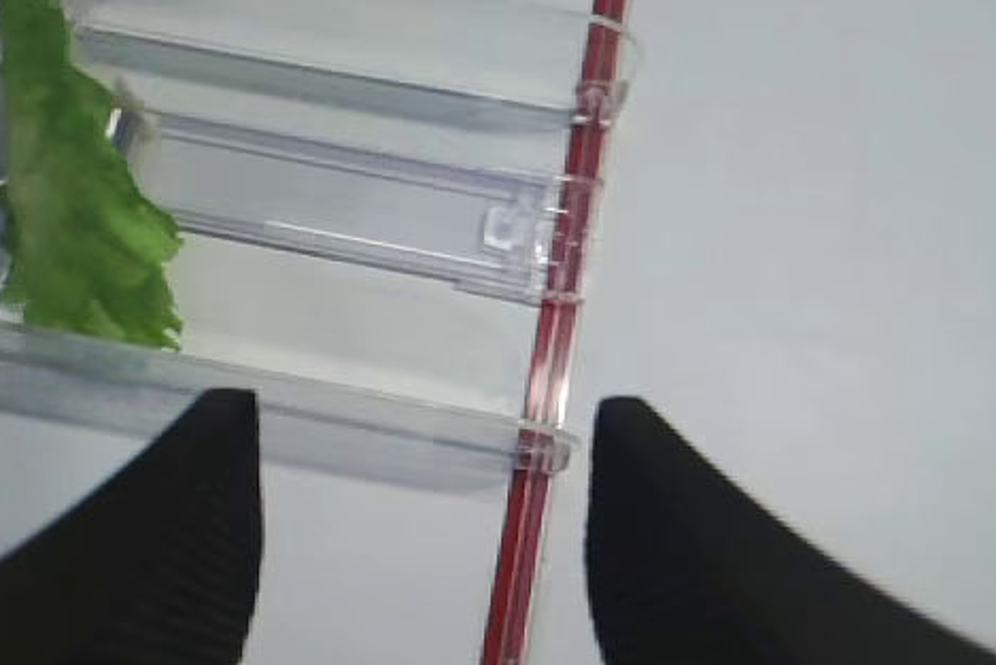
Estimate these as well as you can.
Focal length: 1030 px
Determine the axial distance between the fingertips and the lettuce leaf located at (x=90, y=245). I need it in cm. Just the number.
11.8
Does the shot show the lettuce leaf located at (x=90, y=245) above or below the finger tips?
above
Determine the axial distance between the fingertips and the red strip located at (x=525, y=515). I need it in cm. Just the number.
12.9
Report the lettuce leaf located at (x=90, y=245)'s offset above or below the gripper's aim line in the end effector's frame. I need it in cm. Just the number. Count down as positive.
2.3
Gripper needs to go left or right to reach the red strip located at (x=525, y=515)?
right
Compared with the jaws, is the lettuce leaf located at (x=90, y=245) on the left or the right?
left
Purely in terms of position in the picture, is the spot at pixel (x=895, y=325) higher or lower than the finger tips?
higher
